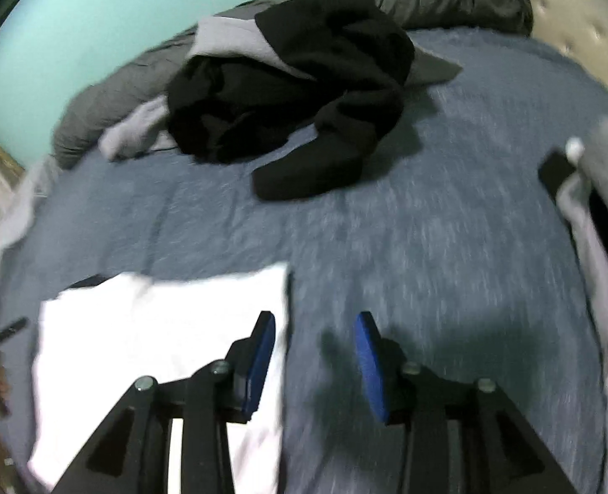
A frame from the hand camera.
depth at the spot at x=178, y=299: 19.3 cm
lens-to-spot at x=292, y=35 distance: 20.8 cm
the spot at x=237, y=273 depth (from camera): 19.7 cm
viewer distance to the spot at x=235, y=266: 20.1 cm
sensor-to-spot at x=492, y=368 distance: 10.7 cm
